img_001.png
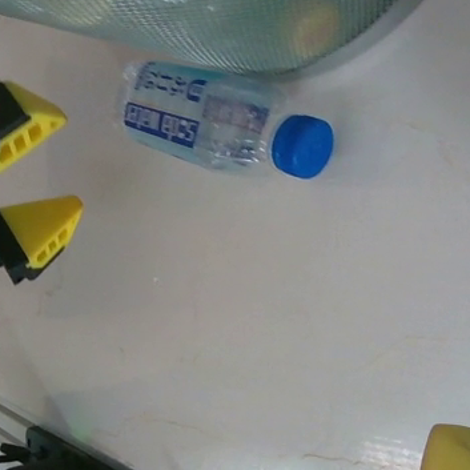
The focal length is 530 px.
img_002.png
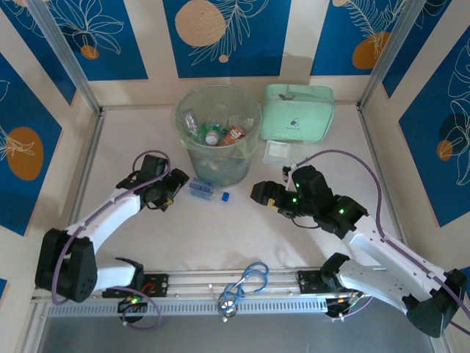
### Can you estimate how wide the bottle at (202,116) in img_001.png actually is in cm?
Roughly 5.3 cm

